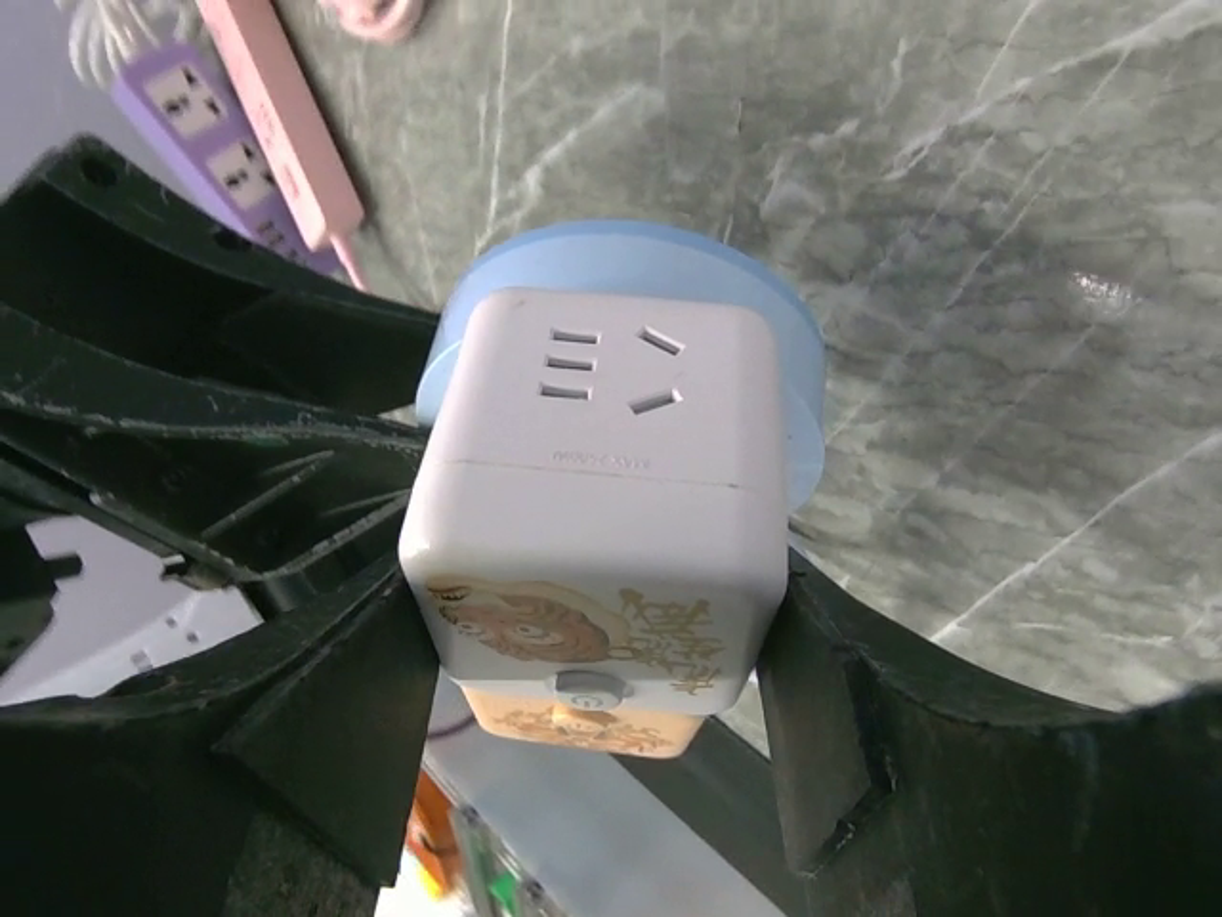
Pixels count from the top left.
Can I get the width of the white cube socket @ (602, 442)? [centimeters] The white cube socket @ (602, 442): about 5.4 centimeters.
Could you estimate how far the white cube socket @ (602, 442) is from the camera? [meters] Looks like 0.114 meters.
